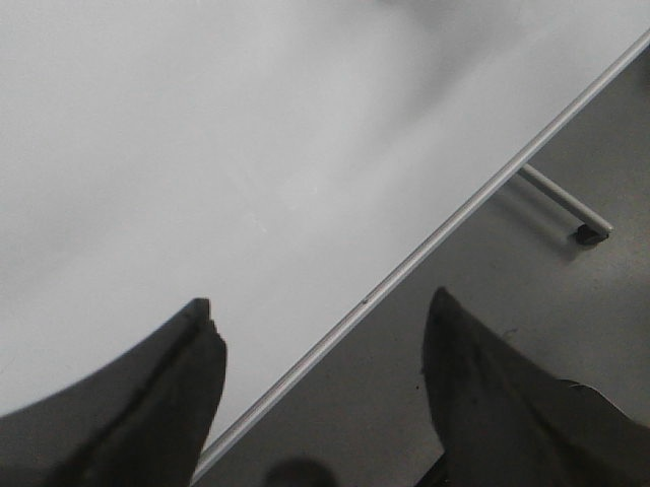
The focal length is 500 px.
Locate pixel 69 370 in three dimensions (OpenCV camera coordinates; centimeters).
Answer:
(-16.2, 9.5, 31.8)

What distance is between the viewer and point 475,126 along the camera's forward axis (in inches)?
18.23

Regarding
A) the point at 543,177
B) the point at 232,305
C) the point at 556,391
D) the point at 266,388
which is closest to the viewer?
the point at 556,391

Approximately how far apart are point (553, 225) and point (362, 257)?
0.986 metres

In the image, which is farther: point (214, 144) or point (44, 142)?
point (214, 144)

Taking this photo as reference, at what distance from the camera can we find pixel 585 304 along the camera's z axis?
1171 millimetres

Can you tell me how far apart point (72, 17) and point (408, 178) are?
27.9 cm

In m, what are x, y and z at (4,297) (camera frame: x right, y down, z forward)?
(-0.180, 0.043, 0.282)

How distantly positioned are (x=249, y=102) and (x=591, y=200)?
47.53 inches

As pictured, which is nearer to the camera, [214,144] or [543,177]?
[214,144]

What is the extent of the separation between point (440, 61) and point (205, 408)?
37.2 centimetres

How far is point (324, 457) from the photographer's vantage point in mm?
1060

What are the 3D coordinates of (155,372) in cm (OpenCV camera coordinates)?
(-2.8, 2.5, 8.3)

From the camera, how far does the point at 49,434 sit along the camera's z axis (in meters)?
0.066

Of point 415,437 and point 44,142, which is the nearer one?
point 44,142

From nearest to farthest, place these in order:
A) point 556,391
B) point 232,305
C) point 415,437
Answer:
point 556,391, point 232,305, point 415,437

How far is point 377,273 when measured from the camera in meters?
0.457

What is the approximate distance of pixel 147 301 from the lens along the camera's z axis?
1.095ft

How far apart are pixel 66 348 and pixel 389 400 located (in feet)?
2.952

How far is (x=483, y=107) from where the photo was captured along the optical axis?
1.508ft

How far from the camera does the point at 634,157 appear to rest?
4.393 feet

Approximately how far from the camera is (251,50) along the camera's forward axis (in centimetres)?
31.9

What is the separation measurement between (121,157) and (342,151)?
0.535 ft
